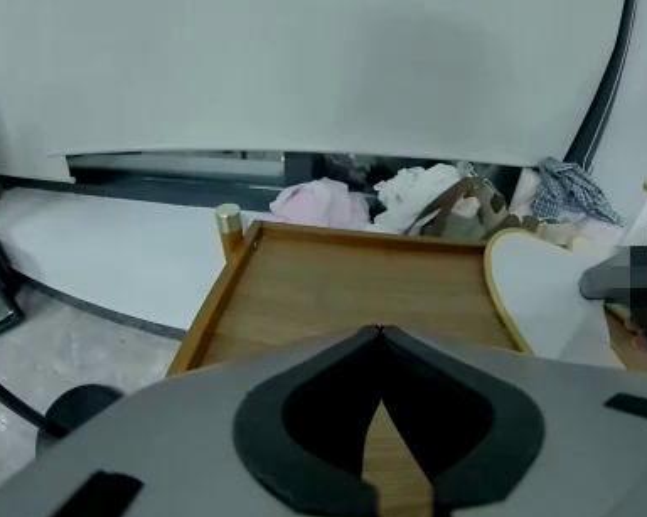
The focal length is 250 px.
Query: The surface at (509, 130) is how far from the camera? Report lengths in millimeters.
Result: 512 mm
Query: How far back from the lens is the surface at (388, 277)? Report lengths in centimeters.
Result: 24.3 cm
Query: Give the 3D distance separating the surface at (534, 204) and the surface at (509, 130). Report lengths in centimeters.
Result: 23.0 cm
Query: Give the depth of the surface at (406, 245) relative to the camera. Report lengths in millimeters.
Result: 268 mm
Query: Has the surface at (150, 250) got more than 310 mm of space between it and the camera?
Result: Yes
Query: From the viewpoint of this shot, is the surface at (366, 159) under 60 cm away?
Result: No
